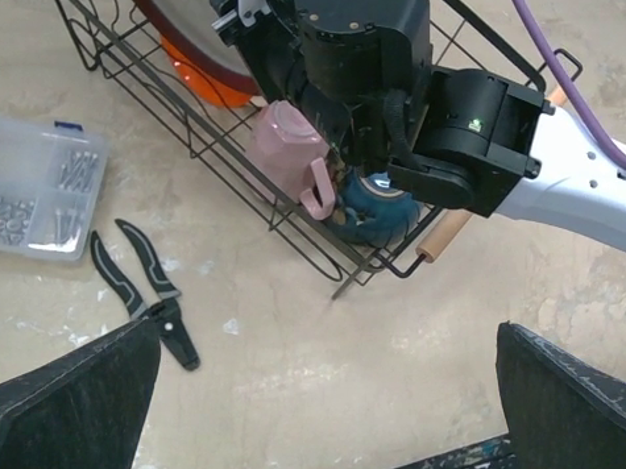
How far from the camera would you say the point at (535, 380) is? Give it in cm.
11.3 cm.

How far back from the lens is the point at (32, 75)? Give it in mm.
657 mm.

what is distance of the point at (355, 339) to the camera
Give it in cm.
61.9 cm.

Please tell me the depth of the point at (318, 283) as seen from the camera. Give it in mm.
633 mm.

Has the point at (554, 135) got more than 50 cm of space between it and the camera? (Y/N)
N.

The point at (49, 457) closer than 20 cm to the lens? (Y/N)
Y.

